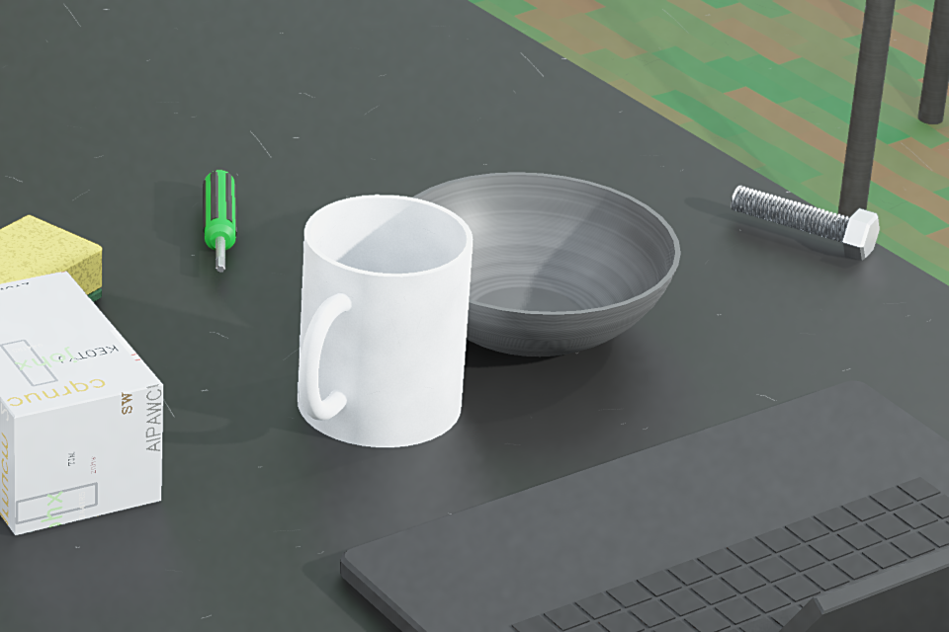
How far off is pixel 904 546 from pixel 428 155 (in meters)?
0.489

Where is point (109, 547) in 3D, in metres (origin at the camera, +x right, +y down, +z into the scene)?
(-0.182, 0.115, 1.668)

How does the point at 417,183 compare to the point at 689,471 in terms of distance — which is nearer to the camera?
the point at 689,471

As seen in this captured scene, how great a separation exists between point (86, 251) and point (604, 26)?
203.1 cm

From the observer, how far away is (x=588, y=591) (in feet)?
5.383

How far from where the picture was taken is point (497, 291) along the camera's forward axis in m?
1.906

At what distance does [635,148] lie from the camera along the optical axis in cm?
208.0

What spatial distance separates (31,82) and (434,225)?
1.392 ft

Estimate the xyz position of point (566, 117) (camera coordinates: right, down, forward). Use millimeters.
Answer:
(58, -126, 2112)

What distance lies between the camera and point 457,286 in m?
1.738

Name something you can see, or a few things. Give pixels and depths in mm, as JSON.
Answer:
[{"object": "box", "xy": [71, 410], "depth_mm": 1651}, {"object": "screwdriver", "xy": [219, 214], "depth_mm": 1935}]

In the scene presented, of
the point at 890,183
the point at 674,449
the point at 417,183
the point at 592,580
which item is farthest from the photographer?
the point at 890,183

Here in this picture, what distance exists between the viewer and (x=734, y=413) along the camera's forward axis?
1.816 metres

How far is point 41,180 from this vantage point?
1.996 meters

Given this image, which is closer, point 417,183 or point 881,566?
point 881,566

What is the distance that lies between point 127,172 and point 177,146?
46mm

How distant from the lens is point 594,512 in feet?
5.583

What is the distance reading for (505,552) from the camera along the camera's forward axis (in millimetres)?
1665
